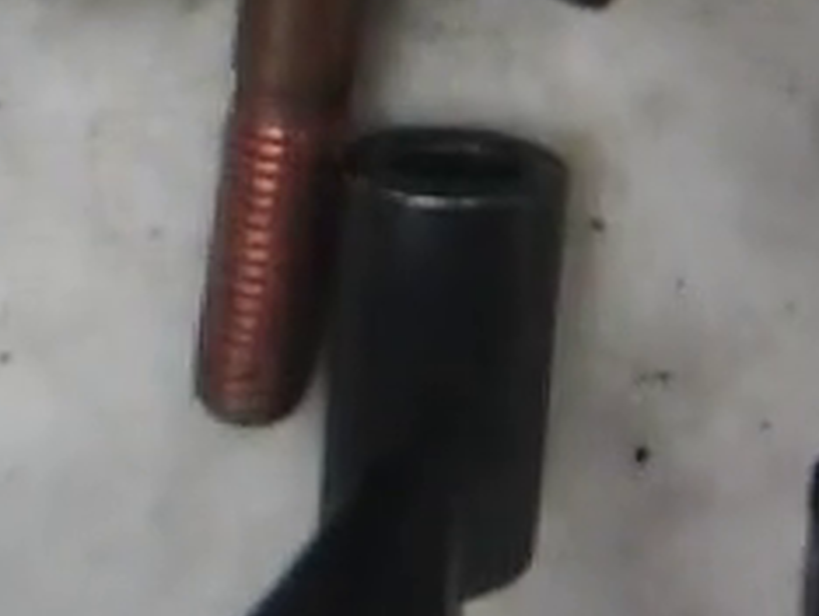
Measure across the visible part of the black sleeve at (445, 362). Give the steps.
True size ≈ 1.7 cm
Edge pixels: (325, 352), (552, 372)
Size in pixels = √((552 - 325)² + (372 - 352)²) = 228 px
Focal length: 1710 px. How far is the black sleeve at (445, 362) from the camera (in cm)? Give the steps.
Depth = focal length · true size / size in pixels = 1710 · 1.7 / 228 = 12.8 cm
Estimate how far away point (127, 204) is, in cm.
13.9
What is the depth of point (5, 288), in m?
0.140
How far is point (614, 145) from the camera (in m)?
0.140
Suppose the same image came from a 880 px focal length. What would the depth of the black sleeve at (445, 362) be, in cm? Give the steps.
Depth = focal length · true size / size in pixels = 880 · 1.7 / 228 = 6.6 cm
